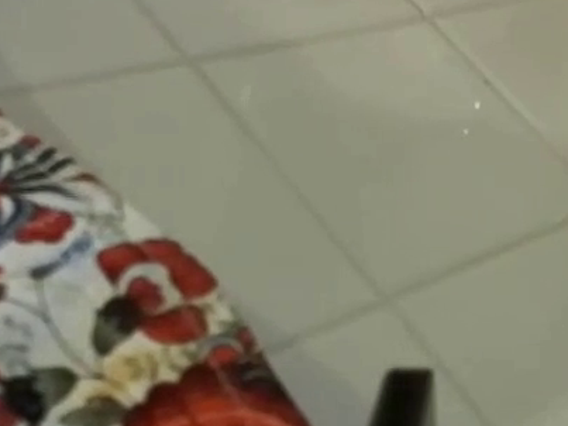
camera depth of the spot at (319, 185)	345 millimetres.
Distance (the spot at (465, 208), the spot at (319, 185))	51 millimetres.
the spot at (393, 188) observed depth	353 millimetres.
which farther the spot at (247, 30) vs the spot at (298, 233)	The spot at (247, 30).
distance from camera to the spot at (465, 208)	355 millimetres.
